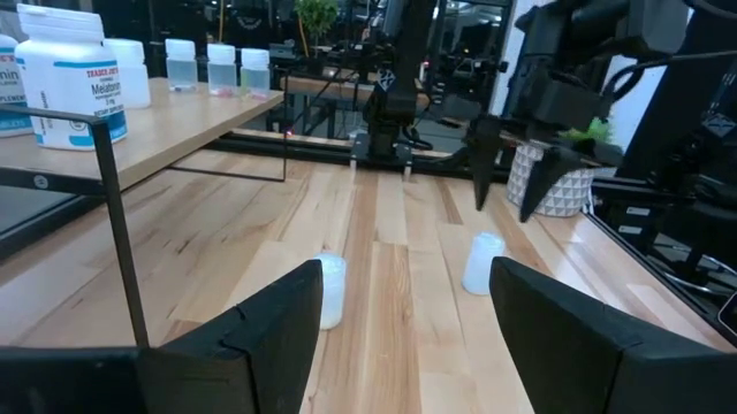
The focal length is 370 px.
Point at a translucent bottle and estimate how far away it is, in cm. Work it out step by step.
Position in the image: (221, 52)
Edge pixels: (220, 44), (223, 96)
Size in the image = √((223 − 220)² + (96 − 44)²) = 52 px
Real size ≈ 5.9 cm
Distance from the camera = focal length × real size / size in the image = 370 × 5.9 / 52 = 42.0 cm
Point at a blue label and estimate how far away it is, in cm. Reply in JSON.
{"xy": [12, 122], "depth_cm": 24.6}
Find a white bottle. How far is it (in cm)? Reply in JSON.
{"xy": [67, 64], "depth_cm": 22.4}
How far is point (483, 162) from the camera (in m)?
0.37
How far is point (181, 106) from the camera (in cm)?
40.2
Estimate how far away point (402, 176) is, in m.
0.72
